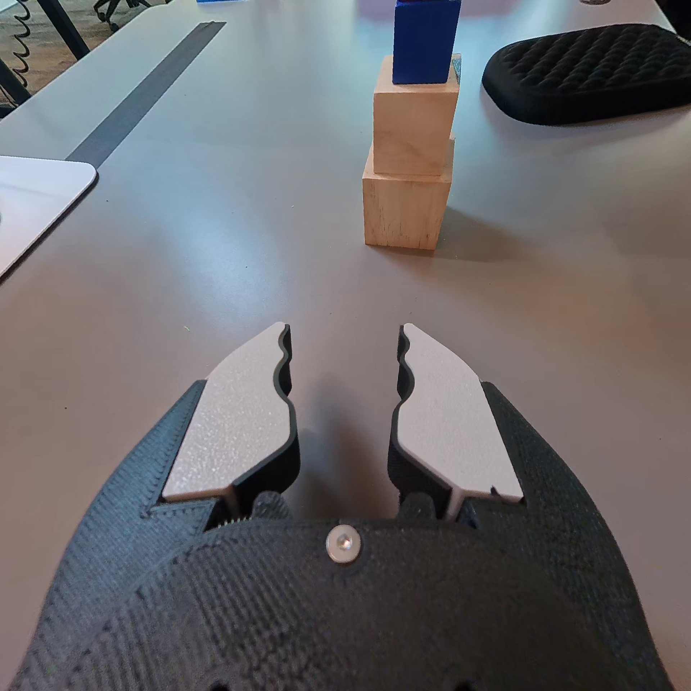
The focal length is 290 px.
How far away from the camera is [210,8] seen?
48.4 cm

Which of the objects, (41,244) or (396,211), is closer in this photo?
(396,211)

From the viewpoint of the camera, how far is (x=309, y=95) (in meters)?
0.322

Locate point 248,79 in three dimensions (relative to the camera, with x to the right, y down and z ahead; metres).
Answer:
(-0.118, -0.323, 0.352)

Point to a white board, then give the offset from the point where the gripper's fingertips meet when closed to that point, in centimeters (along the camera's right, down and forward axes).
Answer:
[34,202], offset (-28.4, -12.2, 12.0)

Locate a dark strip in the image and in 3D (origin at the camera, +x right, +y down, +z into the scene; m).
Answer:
[149, 89], at (-0.243, -0.318, 0.361)

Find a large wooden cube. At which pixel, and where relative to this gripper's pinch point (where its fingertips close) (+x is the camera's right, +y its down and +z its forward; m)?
(405, 209), offset (0.038, -0.076, 0.038)

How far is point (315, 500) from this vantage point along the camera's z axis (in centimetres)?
14.1

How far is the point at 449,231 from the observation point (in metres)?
0.213

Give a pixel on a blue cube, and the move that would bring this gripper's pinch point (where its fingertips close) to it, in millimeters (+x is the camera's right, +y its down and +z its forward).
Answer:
(424,41), offset (34, -120, -21)

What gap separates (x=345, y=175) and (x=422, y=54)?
0.133m

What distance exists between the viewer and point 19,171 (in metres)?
0.291

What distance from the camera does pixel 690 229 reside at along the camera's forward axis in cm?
19.5

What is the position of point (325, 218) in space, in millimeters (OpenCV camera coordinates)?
(-16, -101, 230)

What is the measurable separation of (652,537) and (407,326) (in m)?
0.138

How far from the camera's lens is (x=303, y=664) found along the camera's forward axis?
0.124 ft

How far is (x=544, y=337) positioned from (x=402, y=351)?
10.6cm

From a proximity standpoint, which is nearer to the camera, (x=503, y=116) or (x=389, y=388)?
(x=389, y=388)

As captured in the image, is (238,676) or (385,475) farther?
(385,475)

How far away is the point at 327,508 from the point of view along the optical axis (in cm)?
13.9

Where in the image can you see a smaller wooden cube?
(413, 131)

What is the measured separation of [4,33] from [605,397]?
524.4 cm
